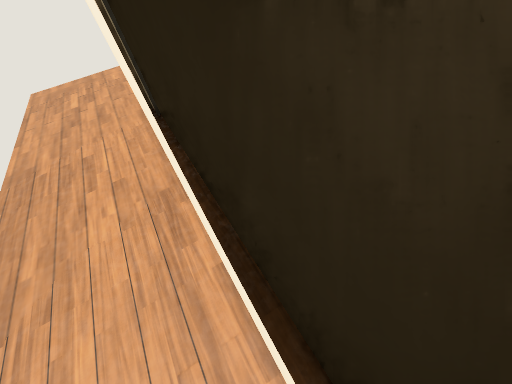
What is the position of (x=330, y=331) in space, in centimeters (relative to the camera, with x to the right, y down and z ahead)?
(15.9, 29.8, 51.8)

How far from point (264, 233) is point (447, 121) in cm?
55.1

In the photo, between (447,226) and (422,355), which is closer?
(447,226)

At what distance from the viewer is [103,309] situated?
3.571 feet

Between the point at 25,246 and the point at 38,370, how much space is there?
77.1 centimetres

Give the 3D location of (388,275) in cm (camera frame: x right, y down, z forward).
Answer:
(12.7, 8.0, 23.3)

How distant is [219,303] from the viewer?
103.2 cm

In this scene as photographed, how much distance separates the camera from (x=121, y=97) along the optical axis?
273.5cm

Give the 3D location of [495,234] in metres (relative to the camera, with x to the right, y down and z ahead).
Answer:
(0.127, 0.023, 0.129)

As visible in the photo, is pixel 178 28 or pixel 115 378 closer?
pixel 178 28

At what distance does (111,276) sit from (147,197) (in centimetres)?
51.9

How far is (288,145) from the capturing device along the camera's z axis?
291 millimetres

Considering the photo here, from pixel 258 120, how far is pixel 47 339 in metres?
1.347

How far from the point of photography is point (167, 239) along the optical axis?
1.300m

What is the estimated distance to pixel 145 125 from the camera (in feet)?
7.231

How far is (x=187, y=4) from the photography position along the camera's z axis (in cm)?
36.8

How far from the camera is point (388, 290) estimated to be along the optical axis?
24.5 centimetres

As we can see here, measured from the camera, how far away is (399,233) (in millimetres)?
192

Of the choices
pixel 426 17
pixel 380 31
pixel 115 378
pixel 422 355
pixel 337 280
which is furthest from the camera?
pixel 115 378

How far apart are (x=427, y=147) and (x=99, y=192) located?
1.908 metres

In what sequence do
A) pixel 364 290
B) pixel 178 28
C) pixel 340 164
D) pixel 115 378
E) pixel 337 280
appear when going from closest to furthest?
1. pixel 340 164
2. pixel 364 290
3. pixel 337 280
4. pixel 178 28
5. pixel 115 378

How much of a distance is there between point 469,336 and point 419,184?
0.124 m
